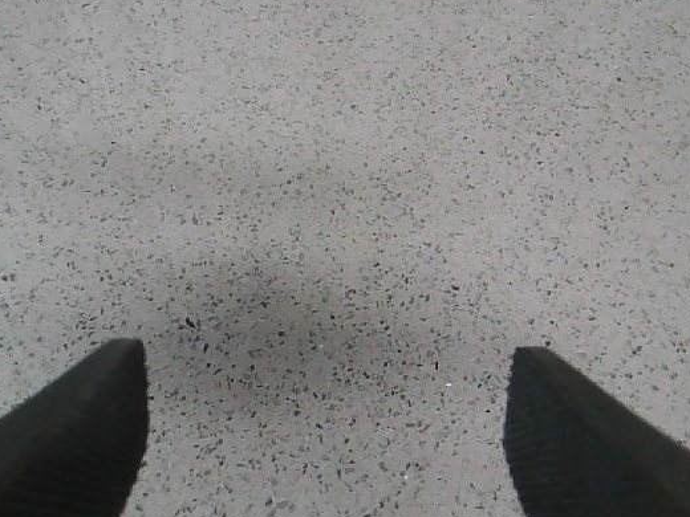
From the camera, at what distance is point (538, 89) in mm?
346

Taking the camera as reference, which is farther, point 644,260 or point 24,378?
point 644,260

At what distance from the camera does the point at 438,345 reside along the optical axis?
286mm

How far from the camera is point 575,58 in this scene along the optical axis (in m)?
0.355

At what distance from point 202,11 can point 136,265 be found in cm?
15.4

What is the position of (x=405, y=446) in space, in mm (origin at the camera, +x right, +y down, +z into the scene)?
(24, 76, 269)

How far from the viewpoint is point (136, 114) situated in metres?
0.328

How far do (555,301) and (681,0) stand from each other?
0.209 meters

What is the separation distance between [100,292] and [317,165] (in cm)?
11.7

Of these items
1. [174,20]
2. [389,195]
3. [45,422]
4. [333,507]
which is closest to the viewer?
[45,422]

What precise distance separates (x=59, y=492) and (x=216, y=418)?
19.1 cm

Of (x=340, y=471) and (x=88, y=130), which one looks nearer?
(x=340, y=471)

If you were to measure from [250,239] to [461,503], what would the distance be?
0.470ft

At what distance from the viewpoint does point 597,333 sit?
0.292 m

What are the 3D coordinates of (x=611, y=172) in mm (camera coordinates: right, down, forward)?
(131, -42, 327)

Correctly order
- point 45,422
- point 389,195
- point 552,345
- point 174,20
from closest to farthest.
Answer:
point 45,422
point 552,345
point 389,195
point 174,20

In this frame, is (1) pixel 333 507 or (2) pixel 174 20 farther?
(2) pixel 174 20

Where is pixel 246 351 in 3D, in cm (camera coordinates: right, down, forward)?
(-4.2, 4.0, 28.1)

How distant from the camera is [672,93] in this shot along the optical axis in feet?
1.144

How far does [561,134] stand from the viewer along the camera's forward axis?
0.334 metres

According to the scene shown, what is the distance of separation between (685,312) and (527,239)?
7.5 cm

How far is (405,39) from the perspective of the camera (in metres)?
0.355

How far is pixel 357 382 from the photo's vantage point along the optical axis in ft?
0.913
